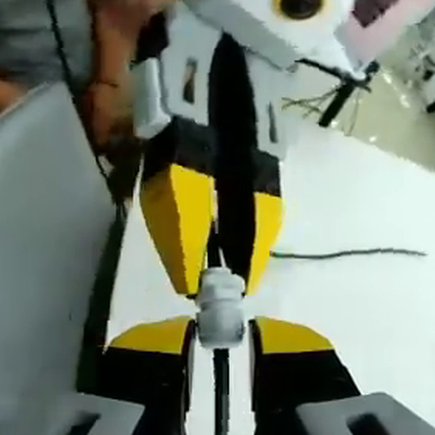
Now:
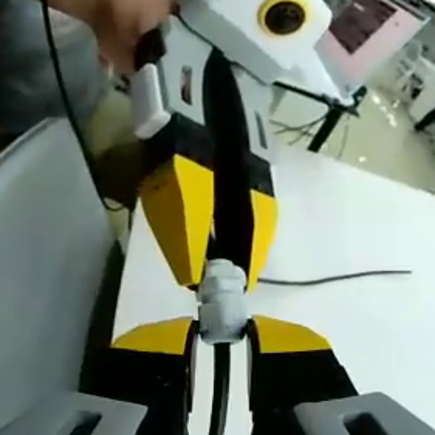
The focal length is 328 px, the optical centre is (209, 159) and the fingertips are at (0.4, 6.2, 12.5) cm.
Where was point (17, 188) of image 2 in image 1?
[12, 160]
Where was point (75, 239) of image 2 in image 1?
[72, 212]
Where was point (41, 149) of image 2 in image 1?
[37, 116]
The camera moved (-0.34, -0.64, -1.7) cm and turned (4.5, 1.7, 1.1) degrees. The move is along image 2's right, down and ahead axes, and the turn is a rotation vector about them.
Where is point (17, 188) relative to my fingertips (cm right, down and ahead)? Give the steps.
In image 1: (12, 160)
Lens distortion: large, but it mostly cancels out here
With the camera's turn undone = (12, 160) rotated by (-4.5, -1.7, -1.1) degrees = (-2, 190)
Disparity in x = -2 − 17 = -19 px
Pixels from centre = -2 − 209 = -211 px
Depth = (focal length × move right − pixels from centre × move ahead) ÷ disparity = (328 × (-0.34) − (-211) × (-1.7)) ÷ (-19) = (-111.52 − 358.7) ÷ (-19) = -470.22 ÷ (-19) = 24.7 cm
Right of the camera ≈ -16.4 cm
Down from the camera ≈ 2.4 cm
Offset = (right, down, depth) − fingertips = (-16.4, 2.4, 24.7) − (0.4, 6.2, 12.5) = (-16.8, -3.8, 12.2) cm
Would the fingertips close on that exact spot? no
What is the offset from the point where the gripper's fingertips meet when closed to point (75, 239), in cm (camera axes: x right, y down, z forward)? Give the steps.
In image 1: (72, 212)
Lens distortion: too large to triangulate
Estimated depth ≈ 33.1 cm
Right of the camera ≈ -14.7 cm
Down from the camera ≈ 8.7 cm
Offset = (right, down, depth) − fingertips = (-14.7, 8.7, 33.1) − (0.4, 6.2, 12.5) = (-15.1, 2.5, 20.6) cm
Would the fingertips close on that exact spot? no
